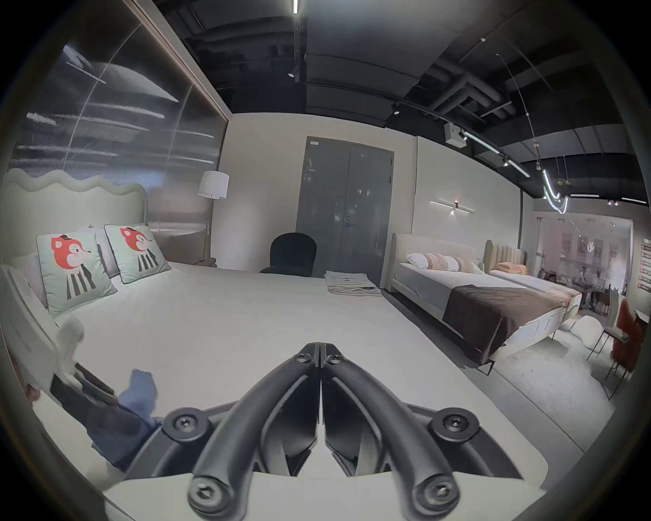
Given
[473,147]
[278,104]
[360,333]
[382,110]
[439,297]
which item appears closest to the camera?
[360,333]

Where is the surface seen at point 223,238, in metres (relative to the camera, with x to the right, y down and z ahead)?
(-1.541, -0.341, 2.634)

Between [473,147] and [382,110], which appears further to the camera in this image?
[473,147]

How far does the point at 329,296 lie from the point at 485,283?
2036mm

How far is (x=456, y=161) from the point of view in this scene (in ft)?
9.279

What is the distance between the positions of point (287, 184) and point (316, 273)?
1423 millimetres

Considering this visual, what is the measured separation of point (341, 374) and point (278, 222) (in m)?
2.819

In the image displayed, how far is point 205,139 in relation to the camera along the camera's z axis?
1956mm

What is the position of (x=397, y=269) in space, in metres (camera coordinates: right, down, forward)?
(1.080, 0.123, 2.745)

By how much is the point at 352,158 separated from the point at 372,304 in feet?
8.331

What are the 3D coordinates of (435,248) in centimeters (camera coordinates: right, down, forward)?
(180.2, -20.9, 281.8)

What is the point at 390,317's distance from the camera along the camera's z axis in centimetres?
79.5

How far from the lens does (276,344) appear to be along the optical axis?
1.705ft

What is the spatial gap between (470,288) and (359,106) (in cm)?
273.0

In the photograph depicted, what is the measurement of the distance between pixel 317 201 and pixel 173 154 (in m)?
2.039

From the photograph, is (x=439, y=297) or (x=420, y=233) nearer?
(x=439, y=297)

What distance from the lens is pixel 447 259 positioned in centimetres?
257.2

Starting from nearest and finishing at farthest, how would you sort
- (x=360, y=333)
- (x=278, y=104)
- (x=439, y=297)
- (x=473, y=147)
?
(x=360, y=333) → (x=439, y=297) → (x=278, y=104) → (x=473, y=147)

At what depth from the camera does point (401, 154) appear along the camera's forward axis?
275.5 cm

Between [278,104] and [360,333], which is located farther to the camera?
[278,104]

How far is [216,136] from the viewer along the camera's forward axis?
218.9 cm

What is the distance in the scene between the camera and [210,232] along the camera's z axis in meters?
2.585

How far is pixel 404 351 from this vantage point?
53.4cm
